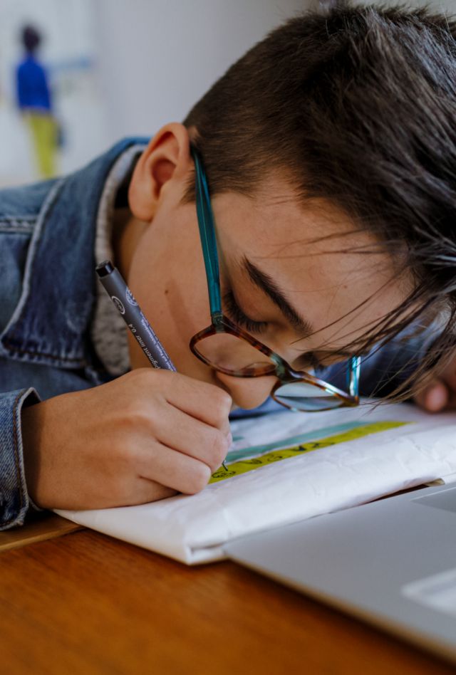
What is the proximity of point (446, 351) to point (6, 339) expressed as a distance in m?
0.45

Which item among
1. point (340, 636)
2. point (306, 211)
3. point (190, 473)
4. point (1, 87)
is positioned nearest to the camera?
point (340, 636)

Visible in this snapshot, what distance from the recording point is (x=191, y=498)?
0.41 meters

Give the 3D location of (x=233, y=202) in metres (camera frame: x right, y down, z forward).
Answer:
(0.00, -0.12, 0.56)

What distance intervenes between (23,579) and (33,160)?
1.49m

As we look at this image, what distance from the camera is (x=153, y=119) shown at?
6.21 ft

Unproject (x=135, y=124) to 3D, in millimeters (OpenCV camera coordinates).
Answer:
(-279, -646, 1854)

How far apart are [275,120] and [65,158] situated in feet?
4.20

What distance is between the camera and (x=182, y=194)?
0.62 meters

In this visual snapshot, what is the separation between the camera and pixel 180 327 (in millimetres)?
581

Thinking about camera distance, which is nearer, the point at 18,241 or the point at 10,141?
the point at 18,241

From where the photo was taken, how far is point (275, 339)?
0.56 m

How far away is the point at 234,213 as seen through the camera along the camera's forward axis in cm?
55

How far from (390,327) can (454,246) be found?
3.9 inches

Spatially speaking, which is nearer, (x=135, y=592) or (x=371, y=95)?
(x=135, y=592)

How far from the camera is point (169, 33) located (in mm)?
1851

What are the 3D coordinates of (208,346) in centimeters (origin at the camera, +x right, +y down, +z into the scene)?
(-2, 1, 57)

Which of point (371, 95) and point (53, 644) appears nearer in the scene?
point (53, 644)

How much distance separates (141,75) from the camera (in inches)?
71.6

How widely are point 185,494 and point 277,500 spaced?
8 centimetres

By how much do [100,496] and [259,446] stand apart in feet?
0.64

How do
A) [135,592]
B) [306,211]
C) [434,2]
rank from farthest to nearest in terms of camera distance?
1. [434,2]
2. [306,211]
3. [135,592]

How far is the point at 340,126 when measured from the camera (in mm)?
472
